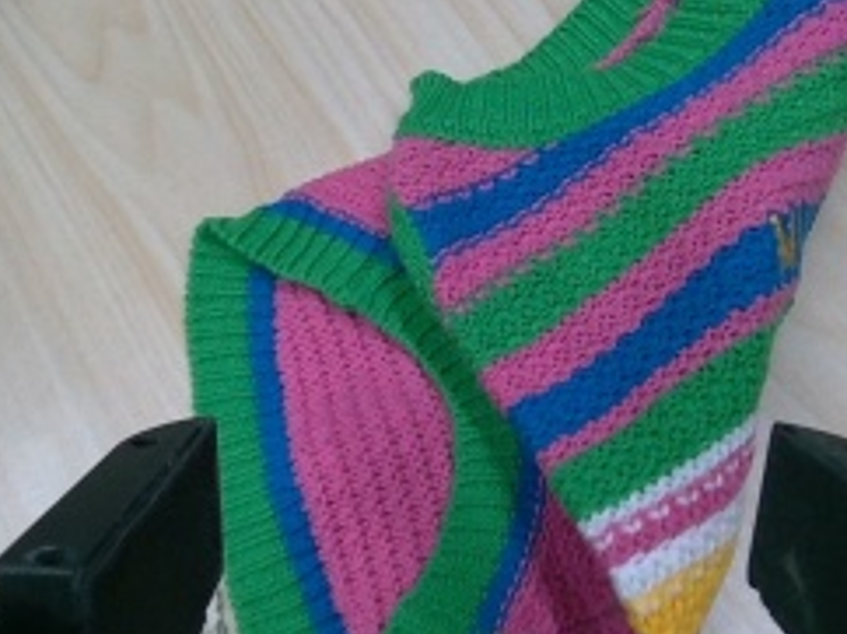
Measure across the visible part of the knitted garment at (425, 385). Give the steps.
Physical size ≈ 13.5 cm
Edges: (197, 385), (757, 385)
Size in pixels = 757 - 197 = 560 px
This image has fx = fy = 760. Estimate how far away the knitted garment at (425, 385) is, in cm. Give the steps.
Depth = focal length × physical size / size in pixels = 760 × 13.5 / 560 = 18.3 cm
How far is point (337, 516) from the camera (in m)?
0.185
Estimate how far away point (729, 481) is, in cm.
15.0
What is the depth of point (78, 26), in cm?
25.2
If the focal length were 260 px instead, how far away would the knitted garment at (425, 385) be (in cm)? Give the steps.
Depth = focal length × physical size / size in pixels = 260 × 13.5 / 560 = 6.3 cm
